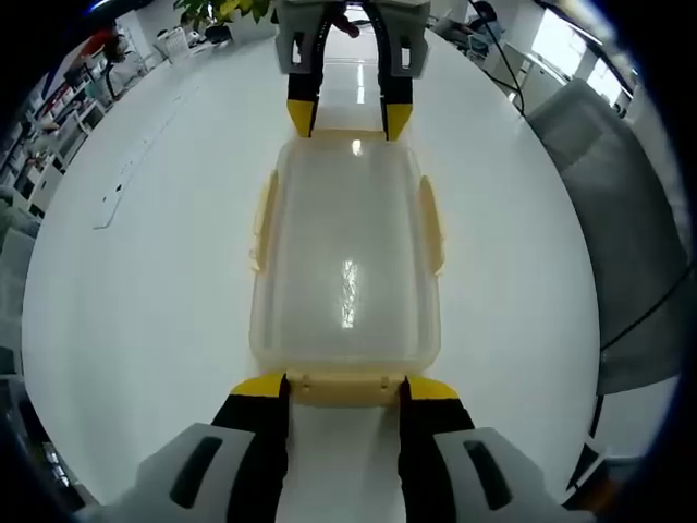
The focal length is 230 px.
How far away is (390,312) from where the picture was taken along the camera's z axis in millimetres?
132

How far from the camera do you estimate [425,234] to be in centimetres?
14.7

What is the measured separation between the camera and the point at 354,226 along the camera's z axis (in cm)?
14.8

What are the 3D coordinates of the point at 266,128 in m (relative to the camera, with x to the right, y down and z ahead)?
(-0.078, -0.141, 0.188)

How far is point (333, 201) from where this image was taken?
15.3 cm

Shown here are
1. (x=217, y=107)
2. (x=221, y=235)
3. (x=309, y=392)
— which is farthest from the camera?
(x=217, y=107)

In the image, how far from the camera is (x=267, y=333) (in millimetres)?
127

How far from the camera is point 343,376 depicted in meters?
0.107

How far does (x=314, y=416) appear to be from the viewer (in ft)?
0.374

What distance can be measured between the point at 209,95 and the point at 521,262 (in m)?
0.440

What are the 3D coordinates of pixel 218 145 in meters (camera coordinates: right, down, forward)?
(-0.127, -0.125, 0.181)

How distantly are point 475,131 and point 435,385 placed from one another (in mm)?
263

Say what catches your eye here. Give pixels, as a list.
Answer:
- white table (141, 283)
- clear container (345, 263)

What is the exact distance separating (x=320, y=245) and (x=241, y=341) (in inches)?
3.07

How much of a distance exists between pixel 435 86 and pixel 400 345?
13.28 inches

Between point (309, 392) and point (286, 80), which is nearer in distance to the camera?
point (309, 392)

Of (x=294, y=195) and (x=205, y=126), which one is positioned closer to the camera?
(x=294, y=195)

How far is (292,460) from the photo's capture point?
4.07 inches
